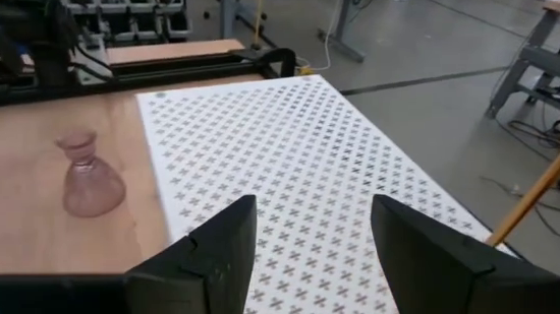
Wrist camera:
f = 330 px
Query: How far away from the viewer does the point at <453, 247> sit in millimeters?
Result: 68 millimetres.
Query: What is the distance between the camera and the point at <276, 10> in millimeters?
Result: 3688 millimetres.
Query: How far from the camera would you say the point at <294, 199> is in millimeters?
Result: 247 millimetres.
